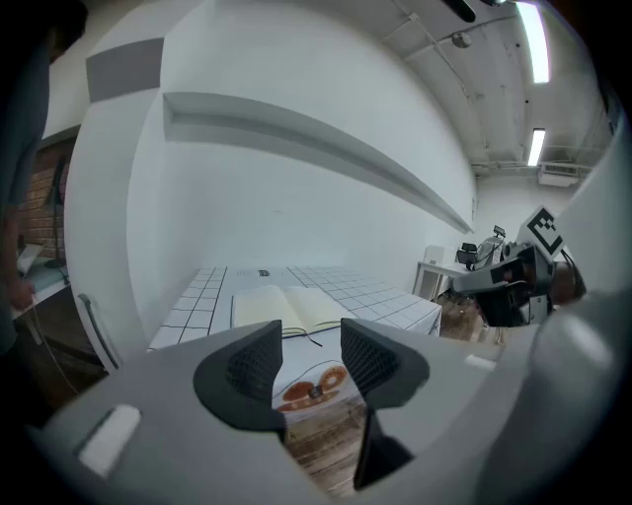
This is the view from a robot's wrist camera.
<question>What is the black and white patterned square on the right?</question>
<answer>It looks like a printed square marker of the kind used for camera tracking.</answer>
<question>Estimate the real-world distance between the notebook seen at x=287, y=308 and the spot at x=308, y=343.</question>
<answer>Approximately 129 mm</answer>
<question>Along the viewing direction, how far away is the spot at x=369, y=255?</question>
<answer>Approximately 1019 mm</answer>
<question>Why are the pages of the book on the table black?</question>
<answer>They aren't; they're pale cream or white.</answer>
<question>Depth to the spot at x=211, y=205, please.</question>
<answer>Approximately 550 mm</answer>
<question>What distance is the notebook seen at x=287, y=308 from the camera at?</question>
<answer>Approximately 361 mm</answer>
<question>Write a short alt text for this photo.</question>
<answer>Gripper's view of a table in a white room</answer>
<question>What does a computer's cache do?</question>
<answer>It keeps frequently used data close at hand so it can be accessed faster.</answer>
